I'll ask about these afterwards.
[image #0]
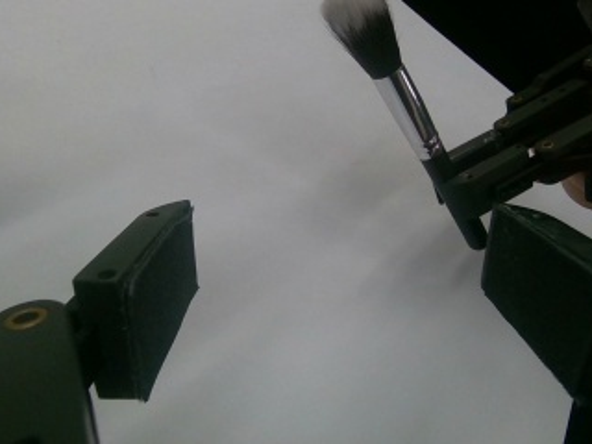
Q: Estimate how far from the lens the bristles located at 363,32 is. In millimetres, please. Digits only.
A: 147
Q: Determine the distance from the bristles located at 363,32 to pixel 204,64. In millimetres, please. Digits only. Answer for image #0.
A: 172
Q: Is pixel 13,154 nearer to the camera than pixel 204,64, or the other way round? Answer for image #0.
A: pixel 13,154
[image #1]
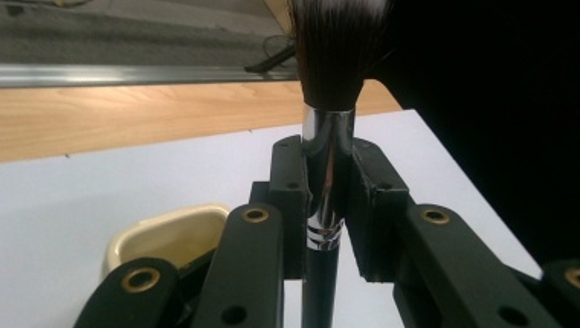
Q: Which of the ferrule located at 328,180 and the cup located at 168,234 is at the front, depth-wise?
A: ferrule
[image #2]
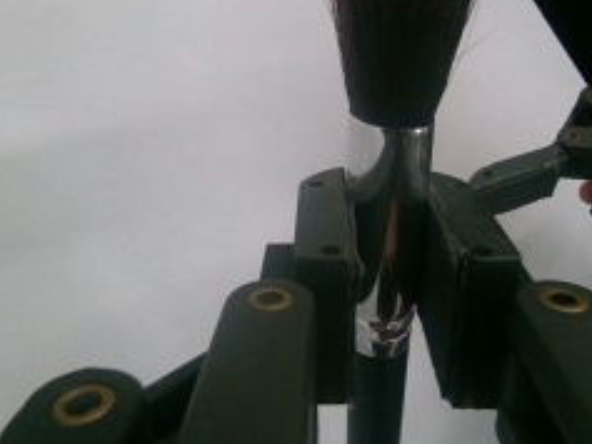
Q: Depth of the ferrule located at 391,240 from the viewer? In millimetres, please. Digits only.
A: 93
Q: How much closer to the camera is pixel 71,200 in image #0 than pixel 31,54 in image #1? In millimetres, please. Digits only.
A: 923
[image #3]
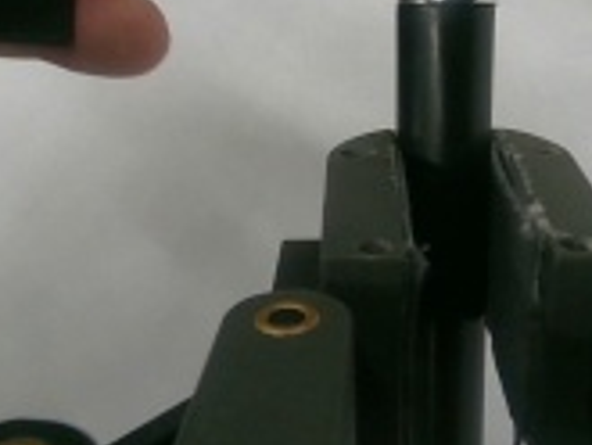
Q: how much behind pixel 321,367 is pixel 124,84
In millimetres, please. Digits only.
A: 206
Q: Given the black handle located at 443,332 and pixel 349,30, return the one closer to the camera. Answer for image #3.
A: black handle located at 443,332
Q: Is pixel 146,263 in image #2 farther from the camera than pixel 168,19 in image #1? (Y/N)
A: N
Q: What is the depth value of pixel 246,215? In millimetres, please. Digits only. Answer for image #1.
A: 75
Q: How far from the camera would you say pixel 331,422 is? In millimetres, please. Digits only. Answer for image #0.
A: 179
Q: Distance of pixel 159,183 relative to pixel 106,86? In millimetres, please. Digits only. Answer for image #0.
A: 77
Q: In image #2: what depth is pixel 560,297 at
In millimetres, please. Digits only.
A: 75
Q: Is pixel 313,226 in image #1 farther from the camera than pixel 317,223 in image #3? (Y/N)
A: N
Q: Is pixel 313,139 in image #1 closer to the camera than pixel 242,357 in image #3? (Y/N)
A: N
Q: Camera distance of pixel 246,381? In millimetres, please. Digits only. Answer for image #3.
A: 65
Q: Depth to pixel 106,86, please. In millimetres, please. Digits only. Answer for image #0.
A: 239
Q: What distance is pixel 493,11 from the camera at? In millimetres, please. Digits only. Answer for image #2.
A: 403
